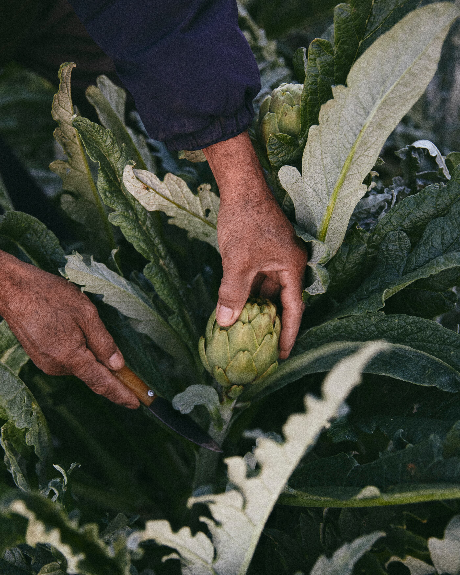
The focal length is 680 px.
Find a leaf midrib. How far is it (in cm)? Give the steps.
Position in the image: (354, 148)
Edge pixels: (318, 237), (437, 34)
Apparent span = √((437 - 318)² + (237 - 34)²) = 235 px
Real span ≈ 26.3 cm
Distance from the camera = focal length · real span / apparent span = 680 · 26.3 / 235 = 76.1 cm
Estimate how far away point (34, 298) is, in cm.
79.0
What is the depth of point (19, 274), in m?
0.79
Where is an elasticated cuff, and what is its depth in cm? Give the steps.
Position in the image: (215, 131)
Edge pixels: (170, 149), (253, 114)
Apparent span = √((253 - 170)² + (149 - 114)²) = 90 px
Real span ≈ 9.9 cm
Distance from the camera = focal length · real span / apparent span = 680 · 9.9 / 90 = 74.8 cm
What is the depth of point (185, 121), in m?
0.74
